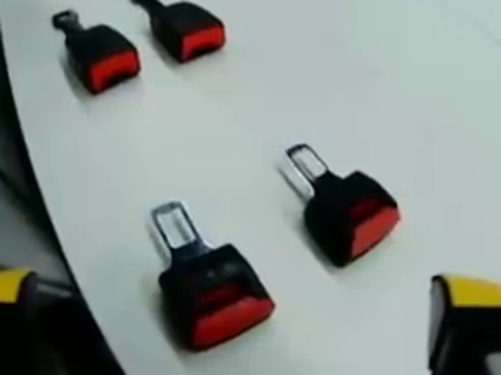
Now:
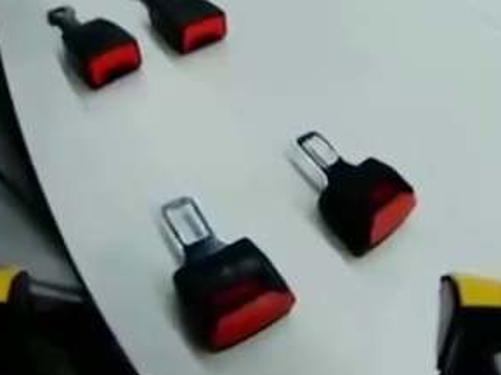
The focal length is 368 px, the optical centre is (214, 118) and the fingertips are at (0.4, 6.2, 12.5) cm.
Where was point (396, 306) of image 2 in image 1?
[376, 316]
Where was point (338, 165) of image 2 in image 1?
[325, 177]
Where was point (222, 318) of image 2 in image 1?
[203, 319]
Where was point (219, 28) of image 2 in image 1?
[217, 38]
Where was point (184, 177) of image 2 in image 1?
[175, 184]
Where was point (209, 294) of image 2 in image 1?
[192, 296]
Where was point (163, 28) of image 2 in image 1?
[163, 36]
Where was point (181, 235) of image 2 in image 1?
[169, 238]
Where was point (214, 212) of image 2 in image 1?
[201, 218]
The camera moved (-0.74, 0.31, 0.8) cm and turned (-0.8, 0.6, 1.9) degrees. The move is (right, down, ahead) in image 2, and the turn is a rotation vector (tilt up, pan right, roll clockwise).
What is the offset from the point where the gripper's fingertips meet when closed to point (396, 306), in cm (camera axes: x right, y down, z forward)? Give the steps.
In image 1: (376, 316)
Lens distortion: too large to triangulate
Depth: about 17.5 cm
Right of the camera: about 10.6 cm
Down from the camera: about 10.9 cm
Offset = (right, down, depth) - fingertips = (10.6, 10.9, 17.5) - (0.4, 6.2, 12.5) = (10.2, 4.7, 5.0) cm
Would closing now pinch that exact spot? no
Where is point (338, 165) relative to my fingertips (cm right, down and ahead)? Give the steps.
In image 1: (325, 177)
Lens distortion: small
Without the rotation = (325, 177) rotated by (0.8, -0.6, -1.9) degrees = (322, 168)
Disparity in x = 322 - 338 = -16 px
Pixels from centre = 322 - 214 = 108 px
Depth = (focal length * move right - pixels from centre * move ahead) / disparity = (368 * (-0.74) - 108 * 0.8) / (-16) = (-272.32 - 86.4) / (-16) = -358.72 / (-16) = 22.4 cm
Right of the camera: about 7.9 cm
Down from the camera: about 3.0 cm
Offset = (right, down, depth) - fingertips = (7.9, 3.0, 22.4) - (0.4, 6.2, 12.5) = (7.5, -3.2, 9.9) cm
Would closing now pinch that exact spot? no
